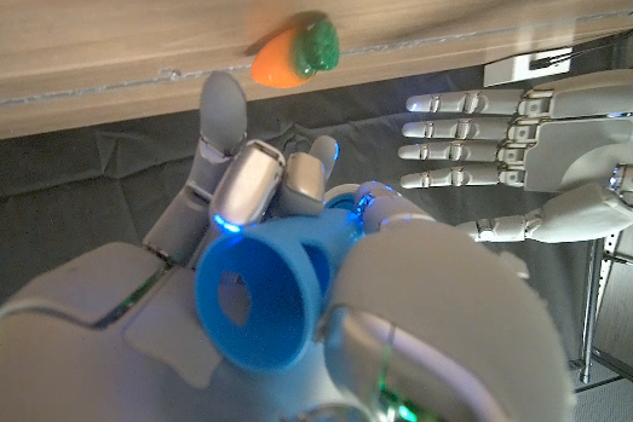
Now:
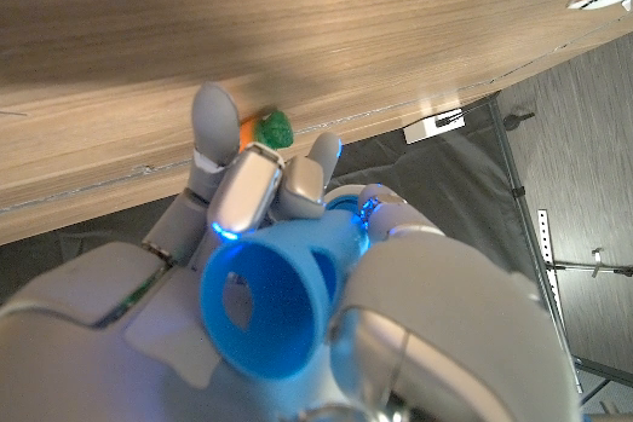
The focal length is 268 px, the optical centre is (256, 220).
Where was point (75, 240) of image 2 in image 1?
[110, 139]
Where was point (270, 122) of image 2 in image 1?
[313, 35]
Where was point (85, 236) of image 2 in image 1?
[117, 137]
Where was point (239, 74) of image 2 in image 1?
out of view
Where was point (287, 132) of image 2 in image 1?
[332, 51]
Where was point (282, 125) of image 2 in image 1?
[328, 40]
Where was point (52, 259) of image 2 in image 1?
[88, 154]
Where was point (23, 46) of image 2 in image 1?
out of view
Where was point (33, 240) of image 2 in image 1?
[70, 132]
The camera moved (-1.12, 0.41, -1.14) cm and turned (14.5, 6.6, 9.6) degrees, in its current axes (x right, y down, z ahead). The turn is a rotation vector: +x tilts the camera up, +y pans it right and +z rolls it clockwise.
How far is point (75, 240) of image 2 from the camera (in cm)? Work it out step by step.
Match in image 1: (110, 139)
Lens distortion: small
Without the rotation = (110, 139) rotated by (-14.5, -6.6, -9.6) degrees = (66, 234)
Disparity in x = 66 - 75 = -9 px, too small to triangulate
Depth ≈ 50.2 cm
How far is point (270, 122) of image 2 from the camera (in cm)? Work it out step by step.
Match in image 1: (313, 35)
Lens distortion: small, but non-square pixels can throw off triangulation
Depth ≈ 22.8 cm
